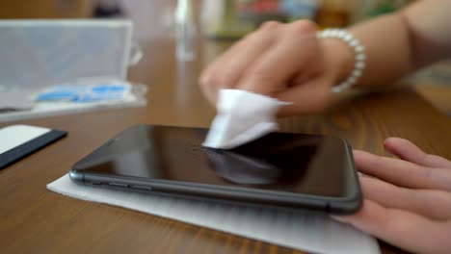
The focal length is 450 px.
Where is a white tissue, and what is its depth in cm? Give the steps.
Location: (242, 118)
Edge pixels: (202, 143), (286, 102)
Apparent size = sqrt((286 - 202)^2 + (143 - 102)^2) = 93 px
Real size: about 5.2 cm
Depth = focal length * real size / apparent size = 450 * 5.2 / 93 = 25.2 cm
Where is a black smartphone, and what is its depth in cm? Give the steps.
Location: (228, 168)
Edge pixels: (81, 160), (356, 177)
Apparent size = sqrt((356 - 81)^2 + (177 - 160)^2) = 276 px
Real size: about 13.7 cm
Depth = focal length * real size / apparent size = 450 * 13.7 / 276 = 22.3 cm
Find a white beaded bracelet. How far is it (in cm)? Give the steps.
Location: (357, 56)
Edge pixels: (340, 29), (355, 83)
Apparent size = sqrt((355 - 340)^2 + (83 - 29)^2) = 56 px
Real size: about 4.6 cm
Depth = focal length * real size / apparent size = 450 * 4.6 / 56 = 37.0 cm
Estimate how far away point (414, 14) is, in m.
0.382
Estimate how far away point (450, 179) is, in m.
0.219
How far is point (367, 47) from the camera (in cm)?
37.2
